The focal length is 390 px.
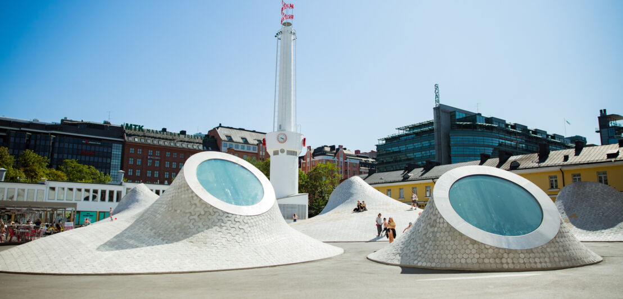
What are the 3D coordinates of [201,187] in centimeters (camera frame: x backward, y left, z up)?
(-1608, 450, -154)

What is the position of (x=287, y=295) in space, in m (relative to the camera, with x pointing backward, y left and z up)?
(-8.86, 0.54, -3.27)

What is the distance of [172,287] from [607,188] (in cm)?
3110

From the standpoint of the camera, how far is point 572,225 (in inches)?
1101

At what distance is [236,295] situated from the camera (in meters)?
8.87

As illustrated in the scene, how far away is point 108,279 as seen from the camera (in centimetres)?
1138

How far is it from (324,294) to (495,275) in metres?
5.42

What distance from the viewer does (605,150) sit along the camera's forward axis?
42.9m

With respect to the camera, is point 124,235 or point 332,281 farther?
point 124,235

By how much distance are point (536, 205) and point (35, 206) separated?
115 ft

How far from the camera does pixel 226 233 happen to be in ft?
50.3

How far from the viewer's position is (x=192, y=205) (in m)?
15.6

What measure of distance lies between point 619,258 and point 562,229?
342cm

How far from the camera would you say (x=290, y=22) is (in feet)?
180

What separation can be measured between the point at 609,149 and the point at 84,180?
271 ft

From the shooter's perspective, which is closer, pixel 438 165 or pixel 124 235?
pixel 124 235

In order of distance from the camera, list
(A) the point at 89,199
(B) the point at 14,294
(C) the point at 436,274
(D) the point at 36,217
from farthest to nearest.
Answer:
1. (A) the point at 89,199
2. (D) the point at 36,217
3. (C) the point at 436,274
4. (B) the point at 14,294

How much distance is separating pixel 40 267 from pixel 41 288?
350 cm

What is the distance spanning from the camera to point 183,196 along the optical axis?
1584cm

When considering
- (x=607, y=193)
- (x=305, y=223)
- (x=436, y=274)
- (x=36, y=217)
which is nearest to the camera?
(x=436, y=274)

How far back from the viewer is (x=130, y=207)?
40656mm

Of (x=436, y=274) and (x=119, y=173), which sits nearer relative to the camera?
(x=436, y=274)

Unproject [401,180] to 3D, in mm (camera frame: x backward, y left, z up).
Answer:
(-60656, -13773, -4706)
